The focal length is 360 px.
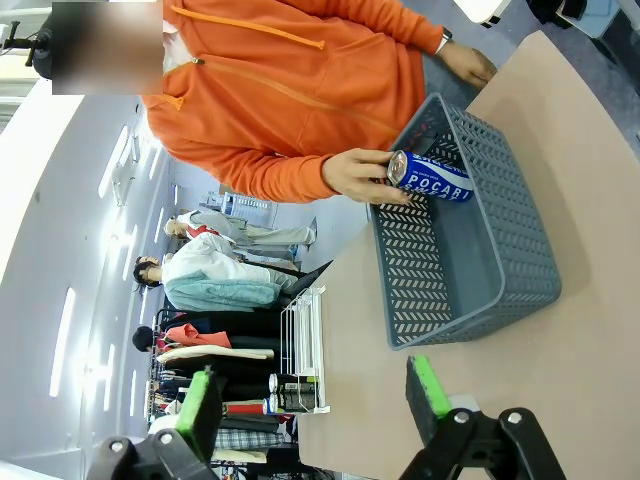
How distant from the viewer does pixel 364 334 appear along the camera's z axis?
0.857 m

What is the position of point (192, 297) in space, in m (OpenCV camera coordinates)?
(-0.783, 0.308, 2.107)

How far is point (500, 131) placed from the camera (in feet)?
1.627

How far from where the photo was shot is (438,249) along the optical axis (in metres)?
0.594

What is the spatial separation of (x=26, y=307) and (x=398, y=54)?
326.2cm

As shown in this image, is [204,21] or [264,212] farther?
[264,212]

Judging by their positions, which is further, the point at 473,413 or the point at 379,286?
the point at 379,286

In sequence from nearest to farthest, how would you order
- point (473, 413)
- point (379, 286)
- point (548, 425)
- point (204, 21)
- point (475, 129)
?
point (473, 413) < point (548, 425) < point (475, 129) < point (204, 21) < point (379, 286)

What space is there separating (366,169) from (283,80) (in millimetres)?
234

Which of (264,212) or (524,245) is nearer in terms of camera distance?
(524,245)

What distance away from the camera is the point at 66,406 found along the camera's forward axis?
9.095 ft

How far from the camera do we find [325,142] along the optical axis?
2.168 ft

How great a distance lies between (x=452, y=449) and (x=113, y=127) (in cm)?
458.4

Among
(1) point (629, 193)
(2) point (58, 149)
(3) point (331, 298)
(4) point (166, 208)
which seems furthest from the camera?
(4) point (166, 208)

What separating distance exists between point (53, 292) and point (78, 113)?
177.0 centimetres

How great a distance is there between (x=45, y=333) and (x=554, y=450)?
363.6 cm

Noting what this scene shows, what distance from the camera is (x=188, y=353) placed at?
5.795 ft

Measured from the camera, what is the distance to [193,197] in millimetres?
5525

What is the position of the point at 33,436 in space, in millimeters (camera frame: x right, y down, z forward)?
(-2556, 1685, 2146)

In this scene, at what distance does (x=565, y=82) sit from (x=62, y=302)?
3.888 meters

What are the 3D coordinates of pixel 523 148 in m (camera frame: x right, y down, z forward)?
(0.292, -0.142, 0.452)

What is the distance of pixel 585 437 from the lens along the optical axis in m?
0.283

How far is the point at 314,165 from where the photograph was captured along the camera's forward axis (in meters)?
0.575
